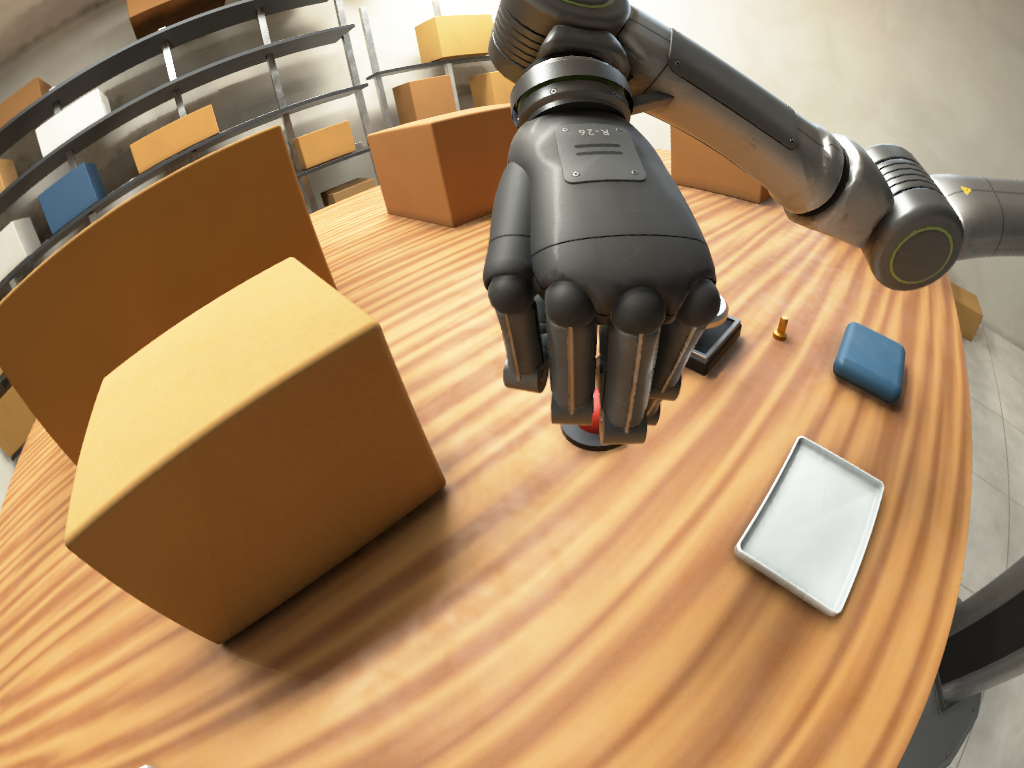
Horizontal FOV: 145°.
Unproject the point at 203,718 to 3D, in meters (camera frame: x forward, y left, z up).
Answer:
(0.229, 0.322, -0.349)

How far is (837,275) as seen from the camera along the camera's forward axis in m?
0.671

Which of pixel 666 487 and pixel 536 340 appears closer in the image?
pixel 536 340

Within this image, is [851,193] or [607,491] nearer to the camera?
[851,193]

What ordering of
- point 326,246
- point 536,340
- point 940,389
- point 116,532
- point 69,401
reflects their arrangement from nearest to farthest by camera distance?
1. point 536,340
2. point 116,532
3. point 940,389
4. point 69,401
5. point 326,246

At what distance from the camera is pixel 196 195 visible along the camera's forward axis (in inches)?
19.75

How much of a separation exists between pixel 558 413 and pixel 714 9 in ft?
12.140

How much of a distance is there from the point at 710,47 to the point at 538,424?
3.524 metres

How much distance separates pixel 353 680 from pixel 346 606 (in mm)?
79

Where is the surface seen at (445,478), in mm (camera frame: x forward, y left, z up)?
(450, 76, -108)

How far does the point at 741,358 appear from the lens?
0.525m

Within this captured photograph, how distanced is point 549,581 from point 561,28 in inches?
16.10

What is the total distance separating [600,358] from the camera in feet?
0.650

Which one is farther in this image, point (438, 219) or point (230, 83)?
point (230, 83)

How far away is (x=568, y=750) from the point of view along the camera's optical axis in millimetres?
222

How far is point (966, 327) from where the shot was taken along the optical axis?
1.410 m

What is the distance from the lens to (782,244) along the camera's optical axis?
80.0 centimetres

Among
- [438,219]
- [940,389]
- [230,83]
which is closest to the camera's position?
[940,389]

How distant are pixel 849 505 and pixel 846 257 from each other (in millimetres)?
763

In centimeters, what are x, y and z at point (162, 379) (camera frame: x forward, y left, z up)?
(30.2, 35.2, 0.5)

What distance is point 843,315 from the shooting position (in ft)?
1.854

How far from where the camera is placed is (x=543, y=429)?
0.485m

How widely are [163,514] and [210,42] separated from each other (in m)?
3.661
